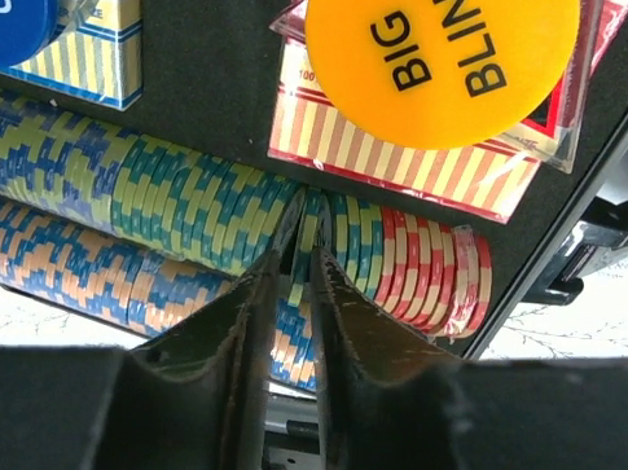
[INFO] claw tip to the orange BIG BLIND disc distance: 8.1 centimetres
